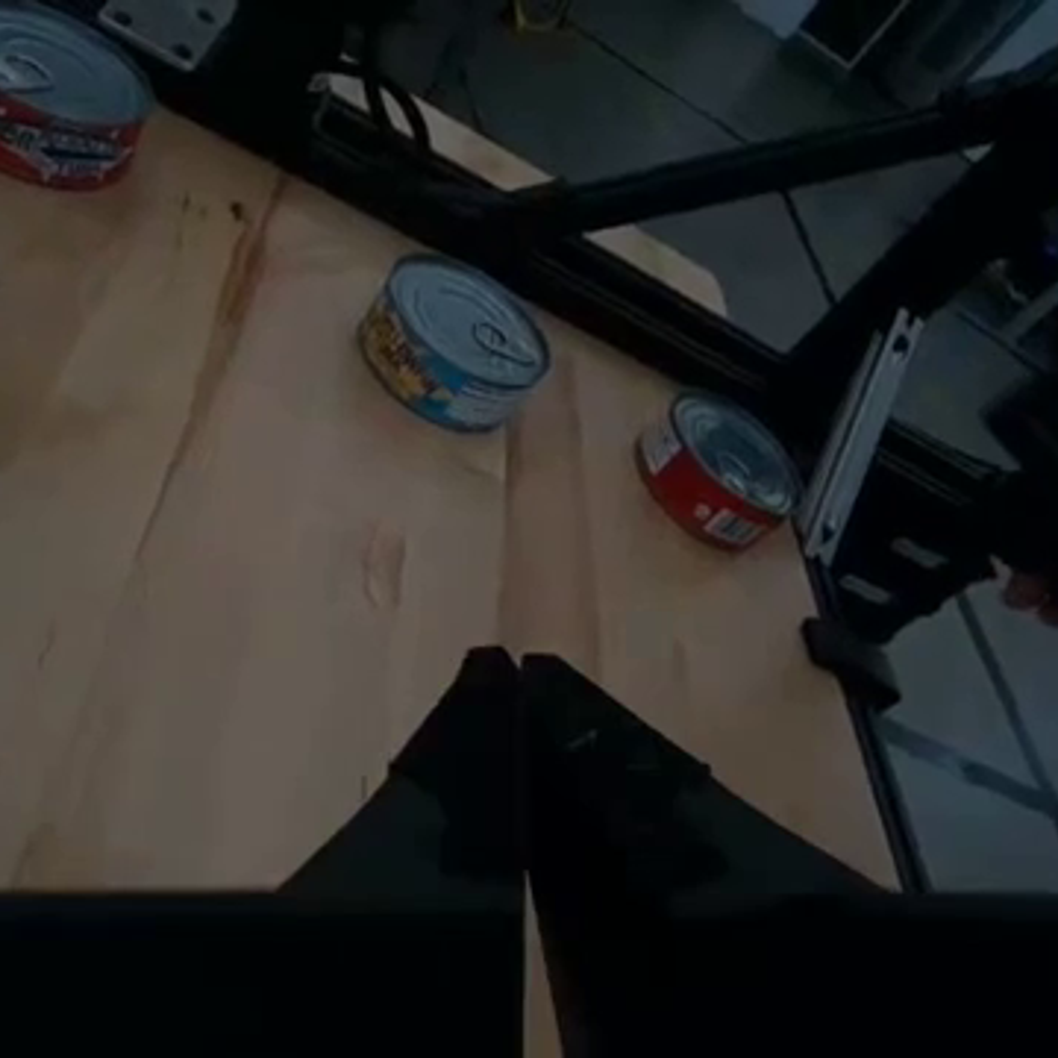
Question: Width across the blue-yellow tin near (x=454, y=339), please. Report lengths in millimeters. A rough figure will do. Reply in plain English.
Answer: The true width of the blue-yellow tin near (x=454, y=339) is 79 mm.

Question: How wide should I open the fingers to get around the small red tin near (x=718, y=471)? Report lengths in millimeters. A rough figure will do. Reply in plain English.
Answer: To grasp the small red tin near (x=718, y=471), the gripper must open about 78 mm.

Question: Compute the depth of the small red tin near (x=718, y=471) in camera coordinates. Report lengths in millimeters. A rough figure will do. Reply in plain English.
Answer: Seen from the camera, the small red tin near (x=718, y=471) lies at a depth of 471 mm.

